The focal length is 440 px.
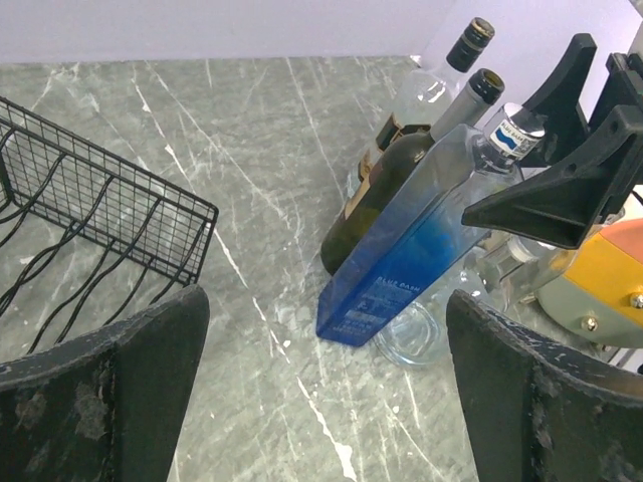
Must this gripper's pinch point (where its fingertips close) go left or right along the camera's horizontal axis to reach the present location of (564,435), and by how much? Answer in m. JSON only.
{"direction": "right", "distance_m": 0.038}

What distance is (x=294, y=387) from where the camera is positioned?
0.448 meters

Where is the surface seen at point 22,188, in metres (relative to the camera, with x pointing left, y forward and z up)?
(0.305, 0.455, 0.054)

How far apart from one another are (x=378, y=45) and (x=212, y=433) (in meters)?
0.765

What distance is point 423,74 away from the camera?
49.4 centimetres

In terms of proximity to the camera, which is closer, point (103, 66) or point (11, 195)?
point (11, 195)

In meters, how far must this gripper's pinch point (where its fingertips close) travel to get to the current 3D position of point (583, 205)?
0.205

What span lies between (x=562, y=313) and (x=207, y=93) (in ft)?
1.989

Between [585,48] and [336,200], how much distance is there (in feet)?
1.258

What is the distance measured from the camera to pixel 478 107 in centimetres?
34.9

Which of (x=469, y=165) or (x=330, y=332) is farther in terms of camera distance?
(x=330, y=332)

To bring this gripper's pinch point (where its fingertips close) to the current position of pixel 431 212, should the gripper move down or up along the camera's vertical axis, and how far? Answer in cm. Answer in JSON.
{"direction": "up", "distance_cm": 4.0}

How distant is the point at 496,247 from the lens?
1.279 ft

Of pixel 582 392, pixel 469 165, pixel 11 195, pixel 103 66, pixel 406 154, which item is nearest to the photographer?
pixel 582 392

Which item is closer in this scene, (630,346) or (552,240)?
(552,240)

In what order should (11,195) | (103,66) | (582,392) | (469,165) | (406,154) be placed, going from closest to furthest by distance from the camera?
(582,392)
(469,165)
(406,154)
(11,195)
(103,66)

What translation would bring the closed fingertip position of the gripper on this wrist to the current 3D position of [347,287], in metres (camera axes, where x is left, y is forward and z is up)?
(-0.024, 0.280, -0.028)

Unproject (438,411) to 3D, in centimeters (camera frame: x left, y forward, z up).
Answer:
(-13.6, 49.4, -19.8)

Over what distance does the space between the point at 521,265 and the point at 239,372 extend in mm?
289

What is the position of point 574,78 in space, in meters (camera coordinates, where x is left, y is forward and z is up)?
(-0.174, 0.287, 0.111)

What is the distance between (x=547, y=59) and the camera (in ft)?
2.537

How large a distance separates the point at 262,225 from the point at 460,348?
43.5cm

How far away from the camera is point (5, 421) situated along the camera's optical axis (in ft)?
0.202

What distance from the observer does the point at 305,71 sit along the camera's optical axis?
0.758m

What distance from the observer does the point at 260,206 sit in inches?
22.07

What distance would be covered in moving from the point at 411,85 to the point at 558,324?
435 mm

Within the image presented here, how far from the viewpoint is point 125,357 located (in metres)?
0.093
